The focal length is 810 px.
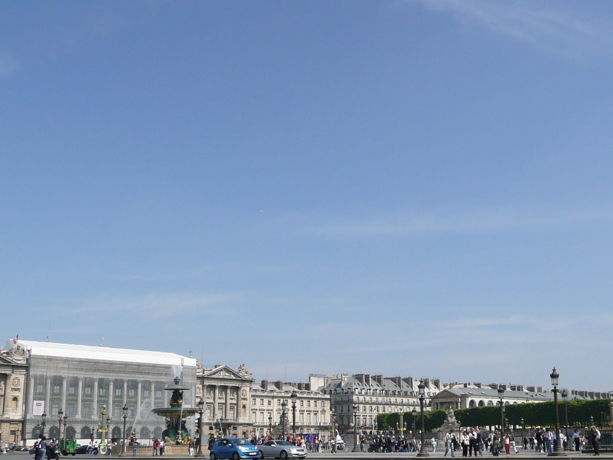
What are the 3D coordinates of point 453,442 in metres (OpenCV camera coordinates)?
(8.93, 12.92, 48.33)

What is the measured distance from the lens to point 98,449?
2744 inches

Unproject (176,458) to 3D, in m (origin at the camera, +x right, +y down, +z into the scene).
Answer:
(-8.64, 15.23, 54.41)

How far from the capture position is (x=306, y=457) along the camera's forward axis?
160 feet

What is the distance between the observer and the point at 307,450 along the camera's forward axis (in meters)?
62.3

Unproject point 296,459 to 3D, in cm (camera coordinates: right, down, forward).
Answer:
(-55, 1273, 4469)

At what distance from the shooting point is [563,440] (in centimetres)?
5184

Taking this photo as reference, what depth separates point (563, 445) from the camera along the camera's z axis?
172ft

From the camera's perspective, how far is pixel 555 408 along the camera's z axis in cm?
4593

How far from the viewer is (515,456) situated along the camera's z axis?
42.8 meters

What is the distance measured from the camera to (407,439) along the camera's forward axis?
70.1 metres

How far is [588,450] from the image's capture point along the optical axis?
147 feet
